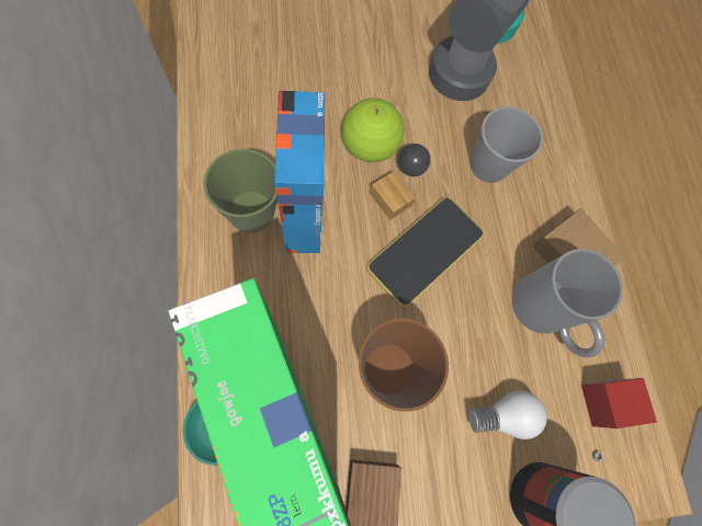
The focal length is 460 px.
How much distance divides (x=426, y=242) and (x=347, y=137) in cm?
16.6

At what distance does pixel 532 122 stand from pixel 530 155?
4.1cm

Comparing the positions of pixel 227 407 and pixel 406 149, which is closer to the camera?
pixel 227 407

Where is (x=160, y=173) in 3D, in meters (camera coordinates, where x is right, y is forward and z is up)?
(-0.475, 1.144, 0.223)

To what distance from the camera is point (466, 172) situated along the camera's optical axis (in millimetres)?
627

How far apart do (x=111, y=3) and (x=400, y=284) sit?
82.8 centimetres

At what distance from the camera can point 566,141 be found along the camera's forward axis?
655mm

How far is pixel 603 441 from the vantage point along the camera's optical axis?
1.768 ft

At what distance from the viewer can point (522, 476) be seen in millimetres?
501

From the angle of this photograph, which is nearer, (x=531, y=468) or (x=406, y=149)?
(x=531, y=468)

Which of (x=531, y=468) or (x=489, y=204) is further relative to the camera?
(x=489, y=204)

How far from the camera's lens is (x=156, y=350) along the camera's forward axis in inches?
39.51

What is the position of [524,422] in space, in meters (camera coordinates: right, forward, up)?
(0.186, 0.490, -0.170)

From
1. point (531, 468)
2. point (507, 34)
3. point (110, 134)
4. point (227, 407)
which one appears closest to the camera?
point (227, 407)

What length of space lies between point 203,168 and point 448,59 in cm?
36.5

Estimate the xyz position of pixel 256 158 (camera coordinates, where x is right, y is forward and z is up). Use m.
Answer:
(-0.109, 0.526, 0.120)

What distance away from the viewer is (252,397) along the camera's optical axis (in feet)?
0.865

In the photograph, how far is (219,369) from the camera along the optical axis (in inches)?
10.49

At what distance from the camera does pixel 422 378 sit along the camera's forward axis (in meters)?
0.507

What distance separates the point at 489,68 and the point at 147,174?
771mm

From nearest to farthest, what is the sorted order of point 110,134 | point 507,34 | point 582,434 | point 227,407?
point 227,407, point 582,434, point 507,34, point 110,134

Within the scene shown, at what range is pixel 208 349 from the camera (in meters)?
0.269

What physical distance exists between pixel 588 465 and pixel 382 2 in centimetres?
69.2
